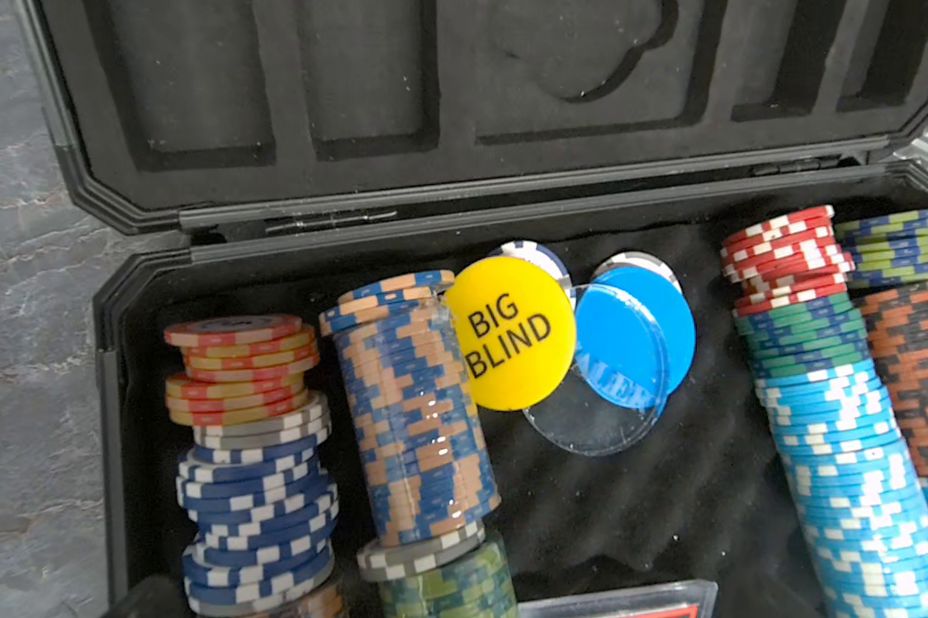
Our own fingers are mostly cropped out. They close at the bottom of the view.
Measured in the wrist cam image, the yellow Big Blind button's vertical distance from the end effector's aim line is 0.007 m up.
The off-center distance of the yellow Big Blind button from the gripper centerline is 0.018 m to the right.
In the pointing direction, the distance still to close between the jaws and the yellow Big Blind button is 0.096 m.
